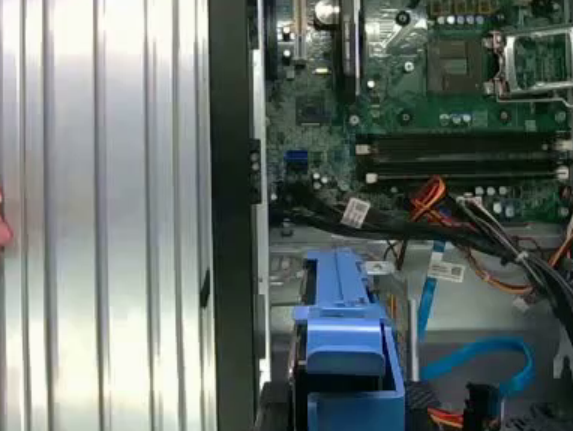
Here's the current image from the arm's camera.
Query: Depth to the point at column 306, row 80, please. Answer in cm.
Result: 44.3 cm
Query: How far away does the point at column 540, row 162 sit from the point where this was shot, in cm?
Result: 43.4 cm
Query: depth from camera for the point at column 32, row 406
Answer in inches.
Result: 18.7 in
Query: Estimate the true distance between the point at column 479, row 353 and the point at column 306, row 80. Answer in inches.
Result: 9.9 in
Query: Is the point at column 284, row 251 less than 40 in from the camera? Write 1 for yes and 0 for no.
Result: 1
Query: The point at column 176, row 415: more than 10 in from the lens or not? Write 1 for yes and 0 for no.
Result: 1
